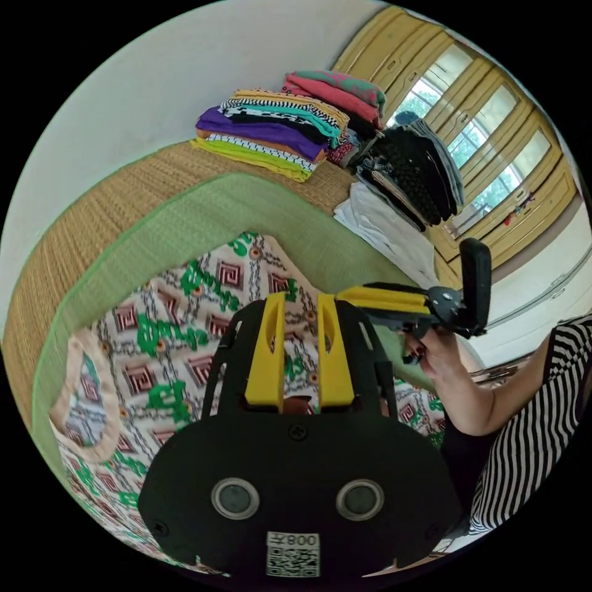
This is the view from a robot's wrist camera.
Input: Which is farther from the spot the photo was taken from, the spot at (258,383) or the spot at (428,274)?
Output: the spot at (428,274)
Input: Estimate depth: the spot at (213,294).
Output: approximately 21.7 centimetres
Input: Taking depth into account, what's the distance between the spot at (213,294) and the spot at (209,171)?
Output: approximately 34.1 centimetres
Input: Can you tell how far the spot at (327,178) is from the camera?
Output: approximately 49.5 centimetres
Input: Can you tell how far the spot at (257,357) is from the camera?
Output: approximately 7.7 centimetres
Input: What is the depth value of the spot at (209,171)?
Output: approximately 31.8 centimetres
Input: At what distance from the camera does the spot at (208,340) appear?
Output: approximately 19.2 centimetres
